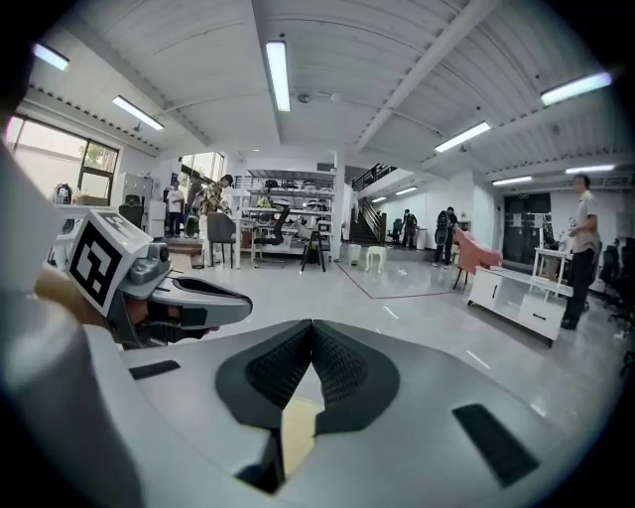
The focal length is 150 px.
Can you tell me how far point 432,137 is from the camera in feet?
7.433

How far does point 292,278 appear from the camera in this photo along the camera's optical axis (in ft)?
6.330

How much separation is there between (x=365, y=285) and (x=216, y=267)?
85.53 inches

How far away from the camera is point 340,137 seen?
301.5cm

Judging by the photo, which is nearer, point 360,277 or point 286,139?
point 360,277

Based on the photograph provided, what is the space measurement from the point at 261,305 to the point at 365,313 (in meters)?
0.864

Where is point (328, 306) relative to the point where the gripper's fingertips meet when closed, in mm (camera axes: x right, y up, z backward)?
(130, -447, -1134)

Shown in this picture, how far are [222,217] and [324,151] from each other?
9.600 ft

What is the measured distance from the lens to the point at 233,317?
143mm

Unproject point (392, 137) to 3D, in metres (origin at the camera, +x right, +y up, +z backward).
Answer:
(1.749, 2.502, -2.686)

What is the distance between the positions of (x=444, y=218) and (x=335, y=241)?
2743 mm

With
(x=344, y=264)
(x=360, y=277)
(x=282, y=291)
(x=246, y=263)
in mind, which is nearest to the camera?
(x=282, y=291)

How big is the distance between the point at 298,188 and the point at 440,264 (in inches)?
160.65

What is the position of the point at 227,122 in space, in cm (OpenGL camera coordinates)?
(-185.8, 269.3, -235.3)

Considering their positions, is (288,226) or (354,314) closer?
(354,314)

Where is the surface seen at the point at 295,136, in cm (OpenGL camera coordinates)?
(-46.6, 267.9, -307.2)

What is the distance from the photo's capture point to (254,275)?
1901 millimetres

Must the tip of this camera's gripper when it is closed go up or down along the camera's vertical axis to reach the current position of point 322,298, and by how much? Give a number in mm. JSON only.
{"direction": "down", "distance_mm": 427}

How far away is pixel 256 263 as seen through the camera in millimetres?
2537

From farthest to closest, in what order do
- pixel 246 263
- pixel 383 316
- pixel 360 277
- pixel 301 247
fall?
1. pixel 301 247
2. pixel 246 263
3. pixel 360 277
4. pixel 383 316

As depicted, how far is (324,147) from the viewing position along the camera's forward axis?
10.596ft

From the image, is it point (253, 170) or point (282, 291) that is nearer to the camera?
point (282, 291)

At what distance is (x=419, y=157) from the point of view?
125.88 inches

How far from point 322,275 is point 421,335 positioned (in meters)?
1.494

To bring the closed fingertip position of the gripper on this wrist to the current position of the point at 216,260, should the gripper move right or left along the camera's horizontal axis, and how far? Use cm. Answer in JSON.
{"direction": "left", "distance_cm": 178.6}

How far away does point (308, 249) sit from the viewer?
7.236 ft

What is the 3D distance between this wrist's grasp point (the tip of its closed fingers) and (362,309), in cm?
125.9
